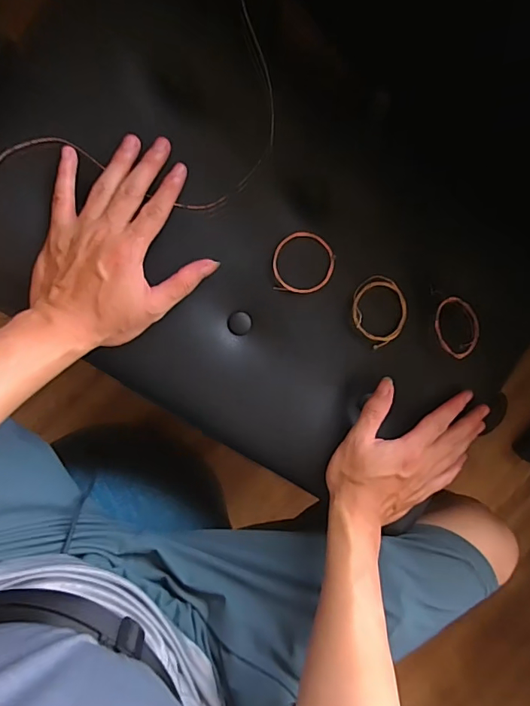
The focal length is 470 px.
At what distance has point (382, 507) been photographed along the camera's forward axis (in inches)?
17.11

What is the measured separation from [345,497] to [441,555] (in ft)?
0.459

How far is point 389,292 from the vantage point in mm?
430

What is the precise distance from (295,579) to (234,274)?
0.308 metres

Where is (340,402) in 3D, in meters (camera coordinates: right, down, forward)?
(0.073, 0.047, 0.451)

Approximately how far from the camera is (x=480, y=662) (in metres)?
1.211

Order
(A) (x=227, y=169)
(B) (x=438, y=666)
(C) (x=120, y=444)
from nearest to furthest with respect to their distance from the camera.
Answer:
(A) (x=227, y=169)
(C) (x=120, y=444)
(B) (x=438, y=666)

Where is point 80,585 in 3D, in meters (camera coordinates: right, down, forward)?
(-0.155, 0.196, 0.395)

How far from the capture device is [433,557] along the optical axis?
18.85 inches

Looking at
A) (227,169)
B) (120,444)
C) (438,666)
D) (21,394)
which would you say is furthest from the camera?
(438,666)

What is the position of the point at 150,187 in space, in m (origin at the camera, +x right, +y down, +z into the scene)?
(-0.093, -0.134, 0.382)

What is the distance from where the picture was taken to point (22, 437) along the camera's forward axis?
18.91 inches

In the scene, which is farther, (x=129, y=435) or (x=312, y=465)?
(x=129, y=435)

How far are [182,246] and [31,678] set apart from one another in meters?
0.310

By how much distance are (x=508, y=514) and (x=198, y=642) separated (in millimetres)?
991

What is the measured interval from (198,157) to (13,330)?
215mm

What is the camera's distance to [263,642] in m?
0.437

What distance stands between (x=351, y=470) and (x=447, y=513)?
18.0cm

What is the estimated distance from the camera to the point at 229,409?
1.415ft

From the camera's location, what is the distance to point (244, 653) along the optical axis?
43.1 centimetres

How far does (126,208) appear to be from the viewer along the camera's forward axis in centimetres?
37.2

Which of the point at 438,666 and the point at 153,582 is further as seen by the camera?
the point at 438,666

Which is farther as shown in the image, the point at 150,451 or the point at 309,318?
the point at 150,451
